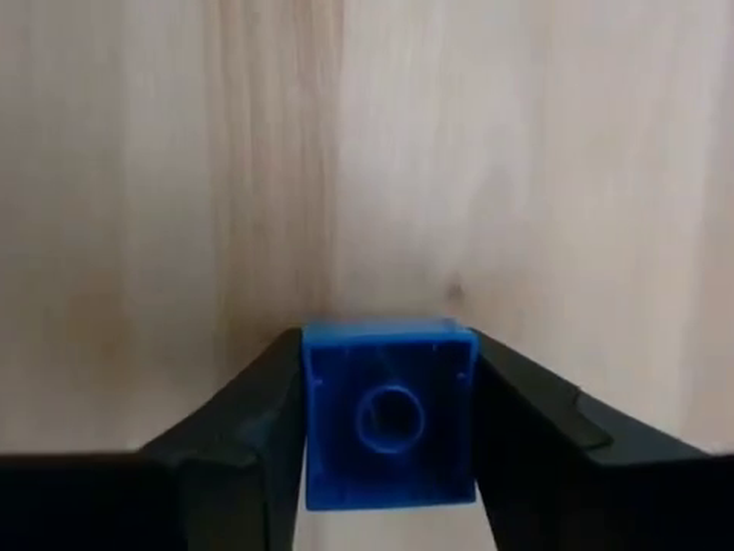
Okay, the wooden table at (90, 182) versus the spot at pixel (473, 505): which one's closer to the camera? wooden table at (90, 182)
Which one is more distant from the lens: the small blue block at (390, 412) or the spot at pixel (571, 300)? spot at pixel (571, 300)
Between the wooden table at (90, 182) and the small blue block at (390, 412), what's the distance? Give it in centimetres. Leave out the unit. 8
